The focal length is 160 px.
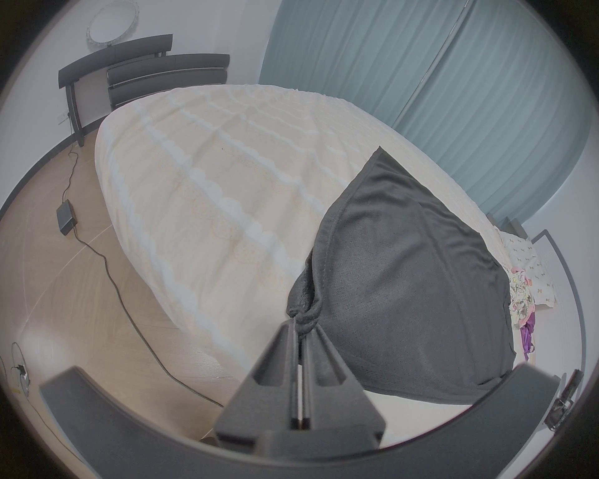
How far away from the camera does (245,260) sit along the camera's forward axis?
0.116 m

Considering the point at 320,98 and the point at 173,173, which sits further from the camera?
the point at 320,98

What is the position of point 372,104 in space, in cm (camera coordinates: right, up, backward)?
(67.4, 122.9, -112.5)

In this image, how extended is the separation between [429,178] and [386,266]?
1.792 ft

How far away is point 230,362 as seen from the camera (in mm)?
91

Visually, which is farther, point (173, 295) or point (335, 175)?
point (335, 175)

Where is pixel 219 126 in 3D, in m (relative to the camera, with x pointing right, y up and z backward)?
(-0.123, 0.175, -0.205)

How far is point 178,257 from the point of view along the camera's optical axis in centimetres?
10.5

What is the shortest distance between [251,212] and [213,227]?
0.036 metres

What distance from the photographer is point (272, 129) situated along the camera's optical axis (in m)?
0.245

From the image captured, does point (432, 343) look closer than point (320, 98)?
Yes

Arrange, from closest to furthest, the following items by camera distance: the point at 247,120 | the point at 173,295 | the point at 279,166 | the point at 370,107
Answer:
the point at 173,295 → the point at 279,166 → the point at 247,120 → the point at 370,107

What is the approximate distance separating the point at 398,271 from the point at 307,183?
0.142 metres

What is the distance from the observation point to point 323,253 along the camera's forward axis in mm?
133

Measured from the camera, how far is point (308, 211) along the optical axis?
0.532 feet

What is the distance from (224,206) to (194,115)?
0.777 feet

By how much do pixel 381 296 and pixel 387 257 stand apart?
46 millimetres

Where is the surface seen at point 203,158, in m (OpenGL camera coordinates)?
(-0.108, 0.092, -0.156)

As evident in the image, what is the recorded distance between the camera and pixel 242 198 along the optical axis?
144 mm

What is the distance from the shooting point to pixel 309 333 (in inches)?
2.93

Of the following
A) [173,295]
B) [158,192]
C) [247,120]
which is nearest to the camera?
[173,295]

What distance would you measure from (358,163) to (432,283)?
22.9cm

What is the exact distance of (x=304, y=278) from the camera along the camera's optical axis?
11.9cm
